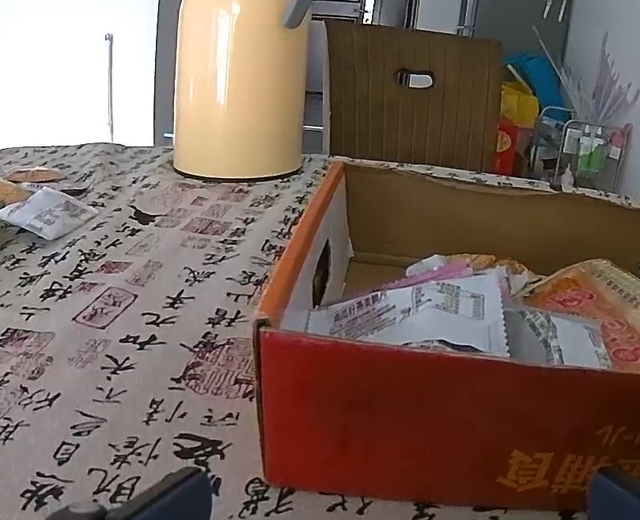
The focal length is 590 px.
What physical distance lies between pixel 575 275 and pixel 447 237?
0.308 feet

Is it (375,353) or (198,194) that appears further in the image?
(198,194)

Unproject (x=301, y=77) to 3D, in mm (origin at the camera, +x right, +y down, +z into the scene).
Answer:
(-23, -187, 589)

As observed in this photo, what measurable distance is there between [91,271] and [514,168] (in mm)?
1806

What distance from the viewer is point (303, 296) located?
24.1 centimetres

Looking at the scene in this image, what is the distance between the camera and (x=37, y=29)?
2.568m

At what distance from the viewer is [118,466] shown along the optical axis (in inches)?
8.41

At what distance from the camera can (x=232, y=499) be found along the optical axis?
20.2 cm

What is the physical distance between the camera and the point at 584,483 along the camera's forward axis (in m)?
0.188

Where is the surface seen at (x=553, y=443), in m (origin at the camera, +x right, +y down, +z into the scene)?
(0.078, 0.061, 0.181)

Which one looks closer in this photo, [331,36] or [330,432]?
[330,432]

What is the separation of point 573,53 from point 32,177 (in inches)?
108.58

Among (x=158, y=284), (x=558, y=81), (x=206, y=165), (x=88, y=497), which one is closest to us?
(x=88, y=497)

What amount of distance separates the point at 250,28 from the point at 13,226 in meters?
0.278

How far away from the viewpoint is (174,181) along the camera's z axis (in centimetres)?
56.3

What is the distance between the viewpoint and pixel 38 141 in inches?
109.80

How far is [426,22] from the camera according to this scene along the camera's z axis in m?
4.410

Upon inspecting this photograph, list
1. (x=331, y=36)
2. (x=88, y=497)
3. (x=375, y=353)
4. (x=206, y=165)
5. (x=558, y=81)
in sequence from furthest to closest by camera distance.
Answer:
1. (x=558, y=81)
2. (x=331, y=36)
3. (x=206, y=165)
4. (x=88, y=497)
5. (x=375, y=353)

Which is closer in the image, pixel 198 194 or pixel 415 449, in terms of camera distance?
pixel 415 449

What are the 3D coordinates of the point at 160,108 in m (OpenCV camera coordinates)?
(-0.795, -0.749, 2.783)

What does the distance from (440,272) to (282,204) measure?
283 millimetres

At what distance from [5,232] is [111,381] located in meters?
0.251

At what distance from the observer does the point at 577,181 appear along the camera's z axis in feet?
6.536
